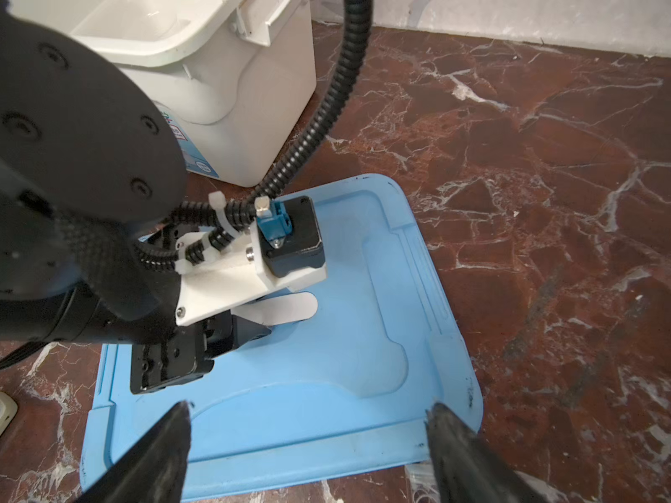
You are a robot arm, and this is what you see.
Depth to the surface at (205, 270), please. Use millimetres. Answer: 148 mm.
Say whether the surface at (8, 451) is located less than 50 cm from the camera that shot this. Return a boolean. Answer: True
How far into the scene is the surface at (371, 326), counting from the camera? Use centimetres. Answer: 25.2 cm.
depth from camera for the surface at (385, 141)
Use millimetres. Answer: 346 mm.
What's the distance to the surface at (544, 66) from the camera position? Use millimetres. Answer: 366 mm.
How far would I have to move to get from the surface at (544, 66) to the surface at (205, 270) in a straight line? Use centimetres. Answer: 43.9 cm.
